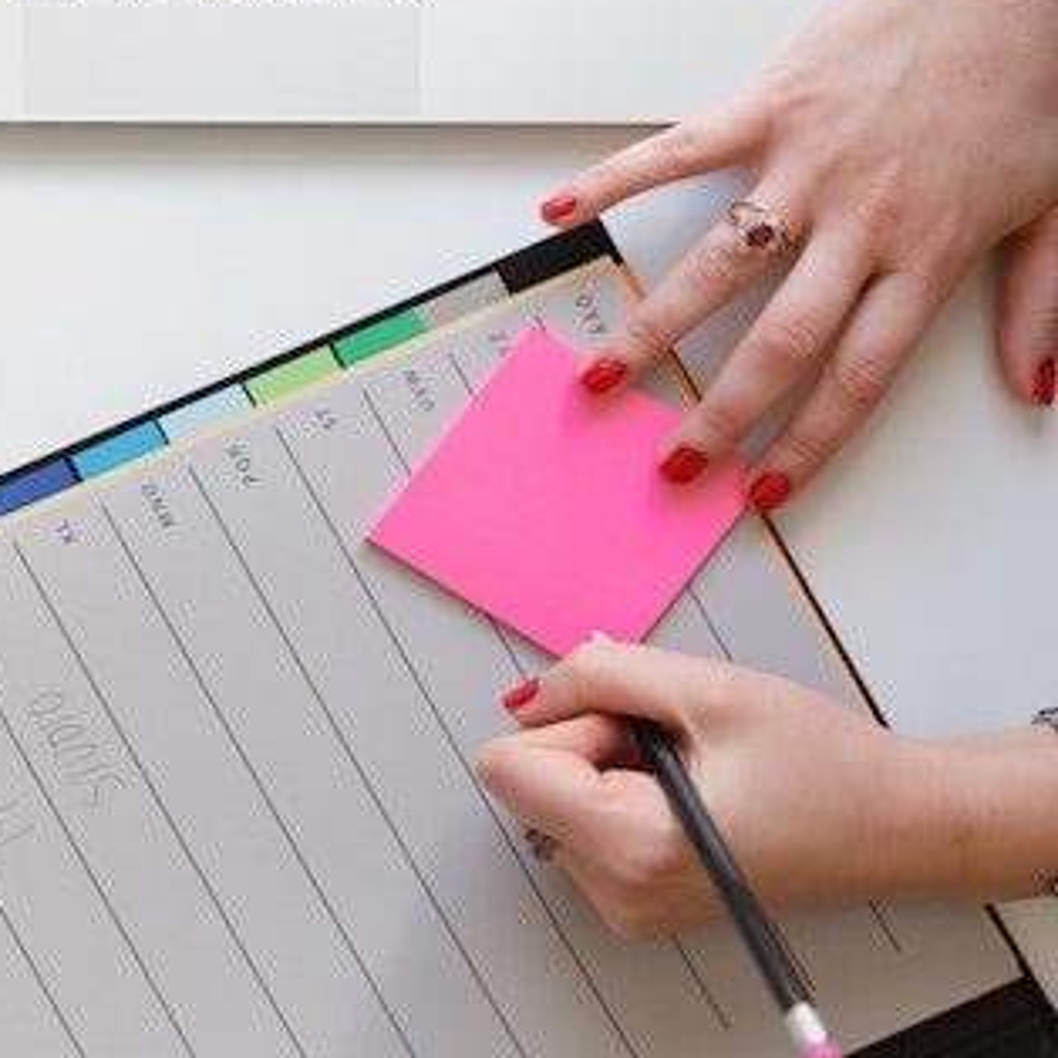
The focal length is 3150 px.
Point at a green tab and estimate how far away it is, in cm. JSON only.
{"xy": [379, 338], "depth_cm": 88.1}
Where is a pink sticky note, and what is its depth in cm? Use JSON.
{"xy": [561, 507], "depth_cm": 87.6}
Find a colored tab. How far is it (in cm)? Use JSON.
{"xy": [463, 301], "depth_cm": 88.2}
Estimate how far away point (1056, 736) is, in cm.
85.7
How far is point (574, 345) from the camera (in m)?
0.88
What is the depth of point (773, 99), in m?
0.86
